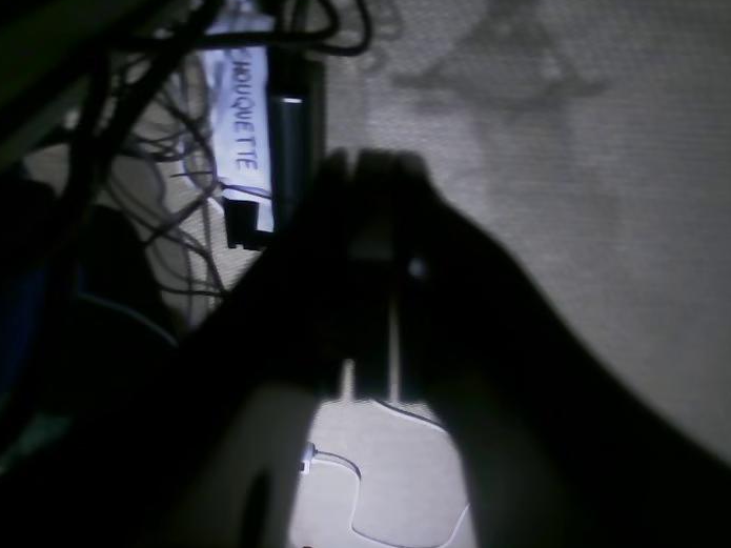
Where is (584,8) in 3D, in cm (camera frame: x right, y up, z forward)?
(20.2, 24.5, 51.1)

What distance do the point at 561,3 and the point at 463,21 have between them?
0.09 meters

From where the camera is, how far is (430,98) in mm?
571

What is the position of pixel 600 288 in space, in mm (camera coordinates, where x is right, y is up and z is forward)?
(276, -17, 672)

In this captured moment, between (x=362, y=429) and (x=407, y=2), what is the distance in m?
0.55

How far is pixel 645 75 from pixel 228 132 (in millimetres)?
407

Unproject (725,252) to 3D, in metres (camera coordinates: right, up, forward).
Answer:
(0.401, 0.024, 0.629)

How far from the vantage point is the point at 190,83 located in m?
0.54

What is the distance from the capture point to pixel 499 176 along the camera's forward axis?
0.61 metres

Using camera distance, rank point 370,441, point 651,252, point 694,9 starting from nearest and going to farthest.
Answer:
point 694,9
point 651,252
point 370,441

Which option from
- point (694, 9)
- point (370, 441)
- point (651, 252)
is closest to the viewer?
point (694, 9)

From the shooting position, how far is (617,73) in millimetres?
539

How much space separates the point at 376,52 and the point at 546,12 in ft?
0.54

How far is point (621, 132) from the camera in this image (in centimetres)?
57.0

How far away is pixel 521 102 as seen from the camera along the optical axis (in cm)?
56.4

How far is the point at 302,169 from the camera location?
56.5cm

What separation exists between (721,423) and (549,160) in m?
0.45

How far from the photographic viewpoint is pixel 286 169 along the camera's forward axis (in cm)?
56.1

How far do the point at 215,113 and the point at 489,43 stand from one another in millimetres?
271

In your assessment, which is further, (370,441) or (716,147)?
(370,441)

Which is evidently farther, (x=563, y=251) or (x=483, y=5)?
(x=563, y=251)

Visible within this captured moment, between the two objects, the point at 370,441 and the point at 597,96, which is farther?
the point at 370,441

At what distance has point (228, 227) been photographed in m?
0.62
